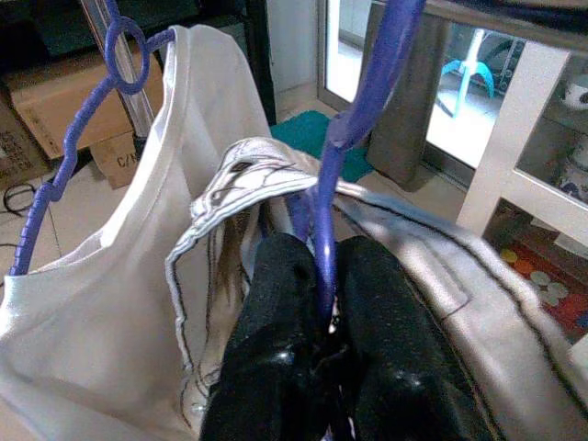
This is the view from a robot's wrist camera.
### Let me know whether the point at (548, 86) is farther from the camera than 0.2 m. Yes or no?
yes

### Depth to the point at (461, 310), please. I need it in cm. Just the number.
9.2

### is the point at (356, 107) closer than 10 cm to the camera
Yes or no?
yes

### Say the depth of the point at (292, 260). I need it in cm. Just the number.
7.6

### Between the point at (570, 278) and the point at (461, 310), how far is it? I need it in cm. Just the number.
85.8

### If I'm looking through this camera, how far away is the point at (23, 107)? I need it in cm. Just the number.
102.7

